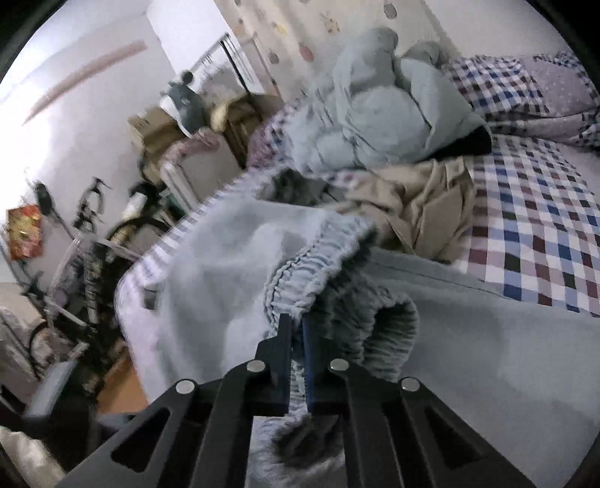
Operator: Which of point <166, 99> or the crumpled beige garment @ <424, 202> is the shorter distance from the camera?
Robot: the crumpled beige garment @ <424, 202>
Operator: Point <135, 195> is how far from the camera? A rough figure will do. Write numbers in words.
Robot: fifty-seven inches
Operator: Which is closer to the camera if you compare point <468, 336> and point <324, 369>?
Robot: point <324, 369>
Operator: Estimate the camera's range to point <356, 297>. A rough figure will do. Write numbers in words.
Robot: five inches
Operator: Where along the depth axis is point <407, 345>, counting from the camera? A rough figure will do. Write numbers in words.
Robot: five inches
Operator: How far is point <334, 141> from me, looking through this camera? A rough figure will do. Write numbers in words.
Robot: twenty inches
